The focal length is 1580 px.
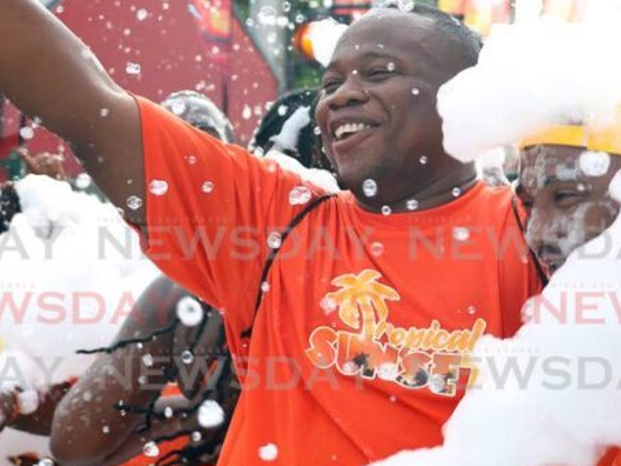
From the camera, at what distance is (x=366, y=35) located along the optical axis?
2800 millimetres

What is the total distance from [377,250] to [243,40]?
50.8 feet

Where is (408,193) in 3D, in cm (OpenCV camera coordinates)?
(17, -7, 278)

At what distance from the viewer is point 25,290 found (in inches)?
167

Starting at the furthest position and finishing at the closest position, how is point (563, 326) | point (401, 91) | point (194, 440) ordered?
point (194, 440)
point (401, 91)
point (563, 326)

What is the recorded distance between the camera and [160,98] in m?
16.0

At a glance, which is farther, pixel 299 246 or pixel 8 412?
pixel 8 412

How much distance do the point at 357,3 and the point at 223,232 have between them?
6970 millimetres

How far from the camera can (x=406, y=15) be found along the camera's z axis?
2843 millimetres

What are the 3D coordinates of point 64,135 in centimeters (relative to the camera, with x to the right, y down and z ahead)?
(-40, -16, 253)

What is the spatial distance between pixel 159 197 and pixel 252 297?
0.86 ft

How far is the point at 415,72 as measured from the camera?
2784 mm

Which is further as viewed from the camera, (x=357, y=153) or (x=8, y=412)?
(x=8, y=412)

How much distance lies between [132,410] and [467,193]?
1154mm

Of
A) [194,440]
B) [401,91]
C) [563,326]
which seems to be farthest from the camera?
[194,440]

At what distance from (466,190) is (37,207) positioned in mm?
2066

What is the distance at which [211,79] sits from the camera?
15.3 metres

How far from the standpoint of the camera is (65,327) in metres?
4.17

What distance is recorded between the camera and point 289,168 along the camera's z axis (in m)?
2.94

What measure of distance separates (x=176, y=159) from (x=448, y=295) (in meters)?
0.50

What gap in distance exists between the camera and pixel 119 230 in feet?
14.1

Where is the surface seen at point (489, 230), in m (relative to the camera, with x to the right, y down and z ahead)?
(0.31, 0.00, 2.70)

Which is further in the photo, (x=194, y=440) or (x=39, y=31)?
(x=194, y=440)
